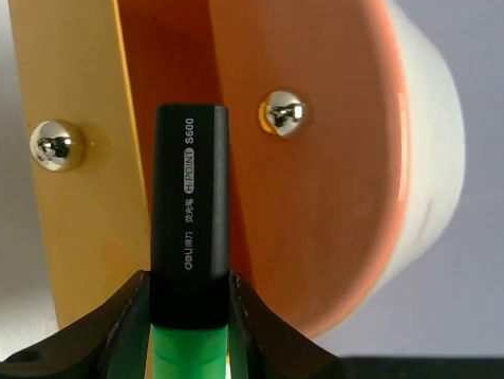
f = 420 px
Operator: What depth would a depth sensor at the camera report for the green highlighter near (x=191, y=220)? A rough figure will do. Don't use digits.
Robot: Fourteen centimetres.
